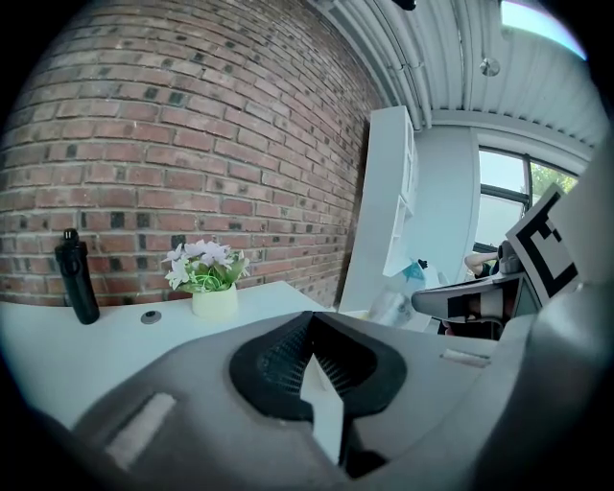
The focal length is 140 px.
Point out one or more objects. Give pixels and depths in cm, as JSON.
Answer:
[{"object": "bag", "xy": [397, 301], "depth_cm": 15.1}]

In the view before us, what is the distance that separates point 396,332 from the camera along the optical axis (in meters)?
0.07

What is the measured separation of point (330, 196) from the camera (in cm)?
76.5

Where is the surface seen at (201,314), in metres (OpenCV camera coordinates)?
(-0.268, 0.180, 0.291)

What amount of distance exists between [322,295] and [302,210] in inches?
23.92

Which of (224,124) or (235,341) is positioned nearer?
(235,341)

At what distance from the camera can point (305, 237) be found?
69.8 cm

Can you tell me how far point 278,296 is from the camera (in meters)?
0.47

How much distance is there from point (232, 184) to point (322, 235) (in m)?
0.52

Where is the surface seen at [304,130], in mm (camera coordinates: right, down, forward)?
(-19, -486, 536)

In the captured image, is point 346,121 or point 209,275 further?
point 346,121

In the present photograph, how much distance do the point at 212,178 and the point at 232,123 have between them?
7.50 inches

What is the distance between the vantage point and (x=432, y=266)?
1.20 meters

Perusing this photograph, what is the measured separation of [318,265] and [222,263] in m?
0.58

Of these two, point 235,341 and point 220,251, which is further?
point 220,251

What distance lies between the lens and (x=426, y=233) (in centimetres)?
145.3

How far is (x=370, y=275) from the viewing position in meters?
0.87

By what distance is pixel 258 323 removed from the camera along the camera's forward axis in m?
0.09
